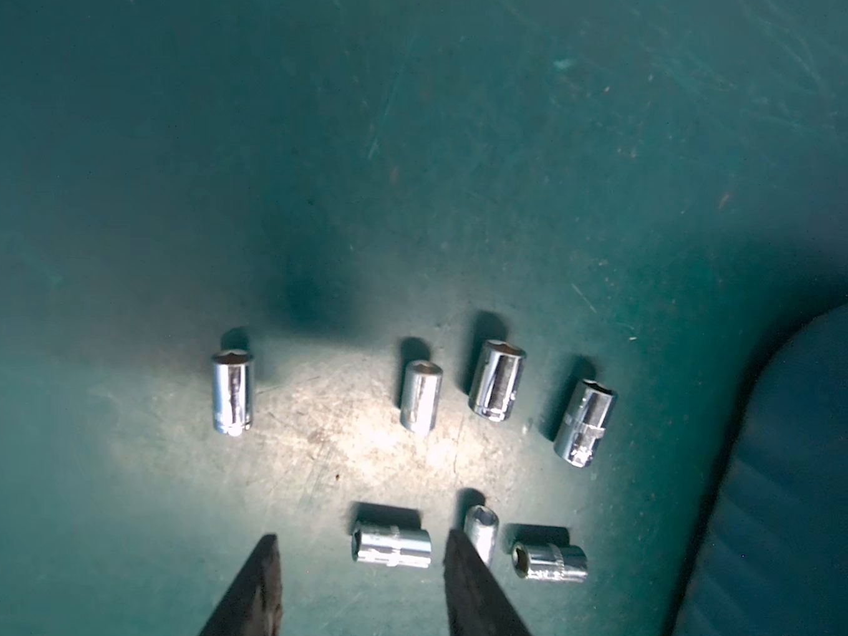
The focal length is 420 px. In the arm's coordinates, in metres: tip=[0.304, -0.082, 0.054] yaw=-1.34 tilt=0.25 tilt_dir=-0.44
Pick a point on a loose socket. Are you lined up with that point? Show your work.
Loose socket: at (391, 545)
Spot straight below the gripper: (345, 416)
Error right in the picture ≈ 0.014 m
Error up in the picture ≈ -0.043 m
Picture right, in the arm's axes = (cos(yaw), sin(yaw)) = (cos(-1.34), sin(-1.34)) = (0.229, -0.973)
Picture up, in the arm's axes = (-sin(yaw), cos(yaw)) = (0.973, 0.229)
Move = error right × picture right + error up × picture up = 0.014 × (0.229, -0.973) + (-0.043) × (0.973, 0.229) = (-0.039, -0.023) m
Goal = tip + move = (0.304, -0.082) + (-0.039, -0.023) = (0.265, -0.105) m
Distance to move = √((-0.039)² + (-0.023)²) = 0.045 m
Lined up (within 0.02 m)? 0.045 ≥ 0.02, so no
